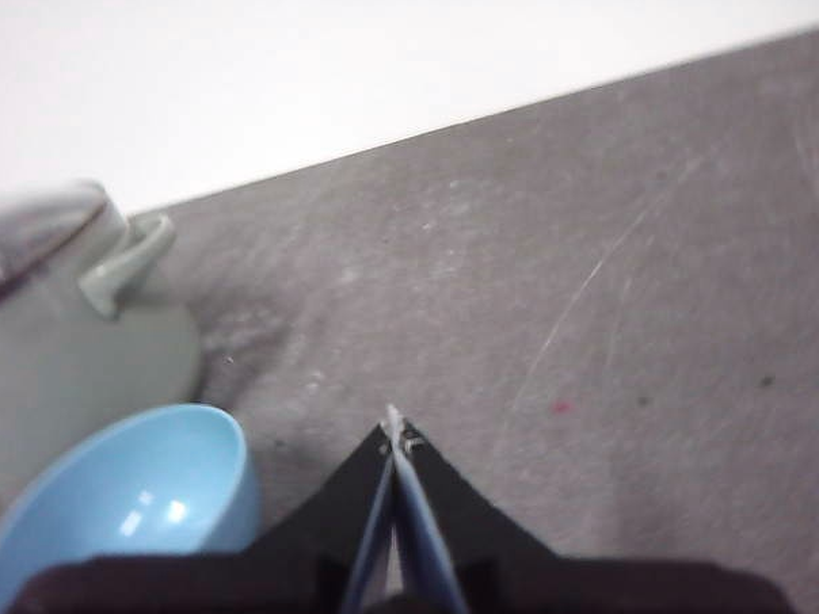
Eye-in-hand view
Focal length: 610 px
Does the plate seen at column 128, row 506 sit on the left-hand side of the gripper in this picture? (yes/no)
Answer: yes
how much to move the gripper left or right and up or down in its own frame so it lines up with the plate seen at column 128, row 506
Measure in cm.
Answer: 13.5 to the left / 12.8 down
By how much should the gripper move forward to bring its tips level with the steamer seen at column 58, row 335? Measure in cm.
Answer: 16.5
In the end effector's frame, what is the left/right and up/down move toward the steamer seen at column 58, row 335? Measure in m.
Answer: 0.166 to the left / 0.045 down
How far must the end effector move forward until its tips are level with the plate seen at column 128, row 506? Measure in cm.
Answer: 14.0
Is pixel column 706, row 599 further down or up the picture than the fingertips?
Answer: down
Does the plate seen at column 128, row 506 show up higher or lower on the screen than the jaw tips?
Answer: lower
